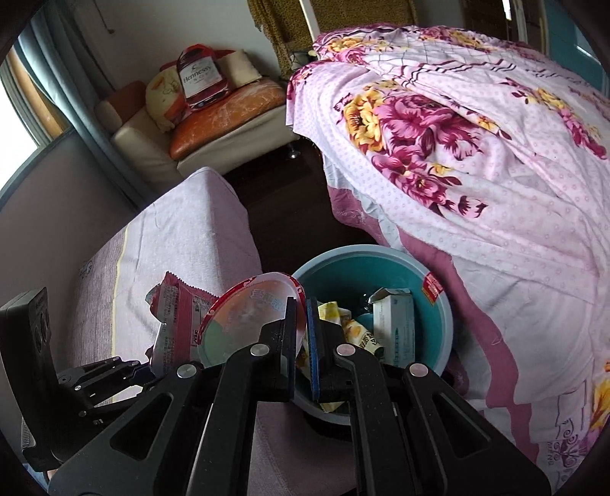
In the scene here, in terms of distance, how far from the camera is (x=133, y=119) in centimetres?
83.0

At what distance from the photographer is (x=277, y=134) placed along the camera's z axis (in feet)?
3.52

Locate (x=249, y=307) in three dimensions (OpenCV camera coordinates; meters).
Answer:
(-0.030, 0.036, 0.132)

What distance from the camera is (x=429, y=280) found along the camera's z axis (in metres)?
0.26

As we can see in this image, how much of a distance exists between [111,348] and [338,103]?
1.999 feet

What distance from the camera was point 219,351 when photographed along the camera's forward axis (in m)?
0.12

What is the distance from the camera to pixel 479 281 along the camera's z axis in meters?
0.20

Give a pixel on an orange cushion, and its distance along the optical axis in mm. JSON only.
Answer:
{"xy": [224, 110], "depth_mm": 984}

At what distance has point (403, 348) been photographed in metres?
0.28

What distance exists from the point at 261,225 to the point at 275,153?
47.5 cm

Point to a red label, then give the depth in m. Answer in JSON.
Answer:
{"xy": [433, 290], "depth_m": 0.255}

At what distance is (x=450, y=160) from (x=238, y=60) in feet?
4.92

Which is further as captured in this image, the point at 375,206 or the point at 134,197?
the point at 134,197

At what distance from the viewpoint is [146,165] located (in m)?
0.92

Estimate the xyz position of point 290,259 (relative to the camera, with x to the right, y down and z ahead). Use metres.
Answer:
(-0.044, 0.054, 0.961)

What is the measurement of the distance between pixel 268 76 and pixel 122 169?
3.735 ft

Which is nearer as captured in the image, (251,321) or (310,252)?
(251,321)

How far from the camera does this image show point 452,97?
238 millimetres

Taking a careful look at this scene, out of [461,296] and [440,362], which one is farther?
[461,296]

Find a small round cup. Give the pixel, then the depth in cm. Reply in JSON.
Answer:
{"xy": [248, 317], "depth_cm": 13.2}

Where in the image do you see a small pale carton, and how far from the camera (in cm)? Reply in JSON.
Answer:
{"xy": [393, 320], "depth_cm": 28.5}
